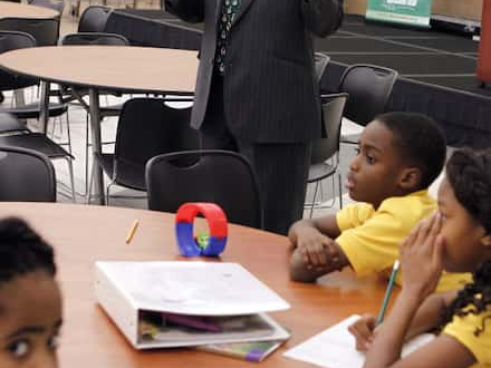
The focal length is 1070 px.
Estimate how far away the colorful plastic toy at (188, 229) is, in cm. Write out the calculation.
Endpoints: (201, 202), (201, 257)
True size ≈ 11.9 cm
Apparent size = 257 - 202 = 55 px
Distance from the camera = focal length · true size / apparent size = 1070 · 11.9 / 55 = 231.5 cm
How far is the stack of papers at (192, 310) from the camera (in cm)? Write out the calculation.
Endpoints: (98, 304), (289, 304)
True size ≈ 33.4 cm
Apparent size = 289 - 98 = 191 px
Distance from the camera = focal length · true size / apparent size = 1070 · 33.4 / 191 = 187.1 cm
